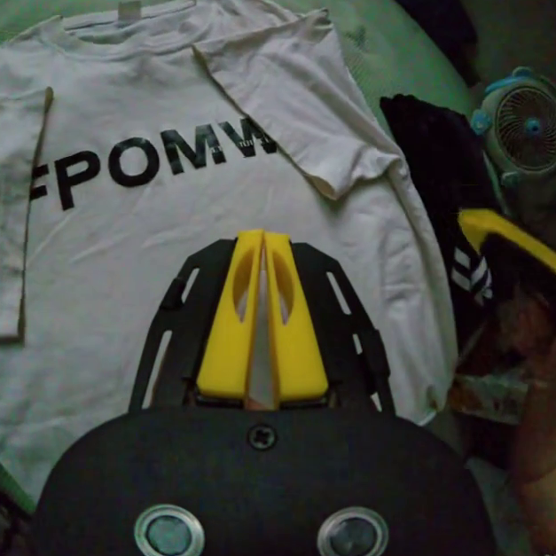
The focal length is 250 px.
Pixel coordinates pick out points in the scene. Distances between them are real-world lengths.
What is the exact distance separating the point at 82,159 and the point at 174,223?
0.124 meters

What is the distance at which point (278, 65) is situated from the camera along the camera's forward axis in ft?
0.924

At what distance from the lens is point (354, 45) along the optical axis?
0.380 meters

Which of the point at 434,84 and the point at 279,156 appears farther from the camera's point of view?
the point at 434,84

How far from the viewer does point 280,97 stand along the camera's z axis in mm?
280

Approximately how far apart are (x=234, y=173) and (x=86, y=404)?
292 mm

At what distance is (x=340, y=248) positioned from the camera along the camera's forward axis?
303 mm

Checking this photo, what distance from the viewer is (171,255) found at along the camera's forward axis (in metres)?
0.230

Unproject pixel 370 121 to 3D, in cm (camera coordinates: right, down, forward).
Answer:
(13.9, -22.8, 30.9)

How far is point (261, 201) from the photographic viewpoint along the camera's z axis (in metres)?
0.266

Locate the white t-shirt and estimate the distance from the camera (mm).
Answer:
[191, 233], 237 mm

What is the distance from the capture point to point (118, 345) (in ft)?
0.677

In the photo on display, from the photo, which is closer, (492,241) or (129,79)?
(129,79)

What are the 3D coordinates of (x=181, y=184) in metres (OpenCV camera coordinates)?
(-0.099, -0.094, 0.233)

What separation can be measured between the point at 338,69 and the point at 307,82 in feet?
0.222

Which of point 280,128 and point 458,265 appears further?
point 458,265

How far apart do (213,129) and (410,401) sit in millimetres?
484

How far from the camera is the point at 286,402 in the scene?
6.7 centimetres
